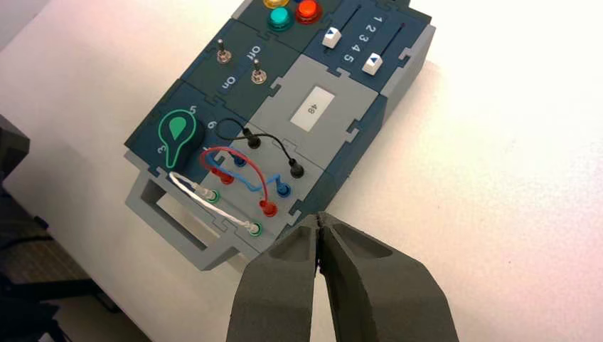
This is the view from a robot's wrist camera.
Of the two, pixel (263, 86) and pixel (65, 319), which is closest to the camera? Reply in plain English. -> Pixel (263, 86) is closer.
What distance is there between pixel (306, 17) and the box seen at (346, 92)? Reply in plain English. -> The distance is about 4.2 inches.
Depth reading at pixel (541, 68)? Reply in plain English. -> Somewhere near 15.0 inches.
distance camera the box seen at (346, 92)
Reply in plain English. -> Roughly 12.4 inches from the viewpoint.
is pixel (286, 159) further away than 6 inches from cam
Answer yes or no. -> yes
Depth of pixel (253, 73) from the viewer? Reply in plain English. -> It's about 13.2 inches away.
